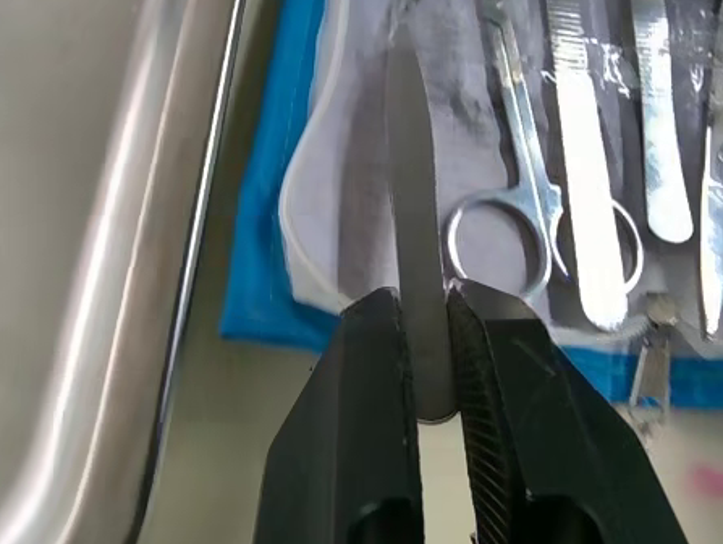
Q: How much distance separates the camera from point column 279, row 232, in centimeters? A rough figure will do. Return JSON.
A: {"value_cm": 13}
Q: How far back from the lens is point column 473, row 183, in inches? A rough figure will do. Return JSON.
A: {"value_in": 6}
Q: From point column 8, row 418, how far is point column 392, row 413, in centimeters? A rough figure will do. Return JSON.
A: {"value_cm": 10}
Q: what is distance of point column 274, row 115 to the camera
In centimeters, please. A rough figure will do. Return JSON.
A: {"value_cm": 14}
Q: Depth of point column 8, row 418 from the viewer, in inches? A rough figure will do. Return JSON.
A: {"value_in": 5}
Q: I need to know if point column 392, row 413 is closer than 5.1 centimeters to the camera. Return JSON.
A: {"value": false}
